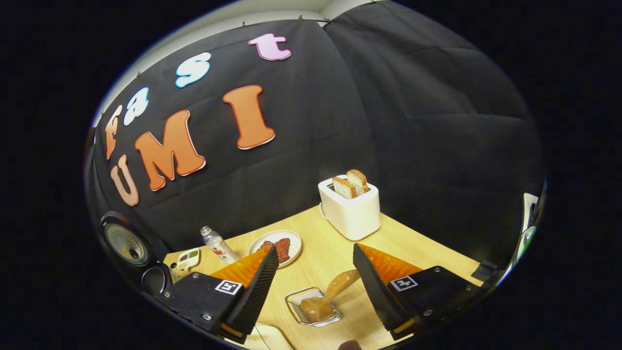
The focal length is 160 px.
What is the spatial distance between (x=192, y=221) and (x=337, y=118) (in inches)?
35.18

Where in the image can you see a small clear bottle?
(218, 245)

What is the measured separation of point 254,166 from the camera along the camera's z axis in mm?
611

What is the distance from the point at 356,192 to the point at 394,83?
549 millimetres

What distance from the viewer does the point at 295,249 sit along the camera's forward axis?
17.54 inches

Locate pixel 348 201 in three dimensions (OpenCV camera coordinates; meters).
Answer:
(0.086, 0.063, 0.373)

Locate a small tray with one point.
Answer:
(187,258)

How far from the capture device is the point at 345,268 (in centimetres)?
33.1

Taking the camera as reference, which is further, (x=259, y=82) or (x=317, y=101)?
(x=317, y=101)

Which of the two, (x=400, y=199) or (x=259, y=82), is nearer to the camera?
(x=259, y=82)

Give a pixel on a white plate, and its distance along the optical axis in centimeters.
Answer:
(295,247), 45.6 centimeters

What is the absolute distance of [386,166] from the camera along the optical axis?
28.30 inches

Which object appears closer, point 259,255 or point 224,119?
point 259,255

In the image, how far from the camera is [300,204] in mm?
738

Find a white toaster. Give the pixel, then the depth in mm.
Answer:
(351,207), 370 mm

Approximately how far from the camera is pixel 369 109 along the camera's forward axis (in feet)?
2.16

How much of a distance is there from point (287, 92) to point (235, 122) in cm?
25.9

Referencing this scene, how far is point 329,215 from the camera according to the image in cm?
51.2

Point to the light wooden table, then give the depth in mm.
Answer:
(335, 253), 397 mm

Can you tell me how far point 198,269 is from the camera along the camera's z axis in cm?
39.6

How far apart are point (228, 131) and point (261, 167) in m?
0.22

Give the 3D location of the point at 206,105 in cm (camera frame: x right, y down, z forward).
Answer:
(-43.3, -33.5, 45.4)
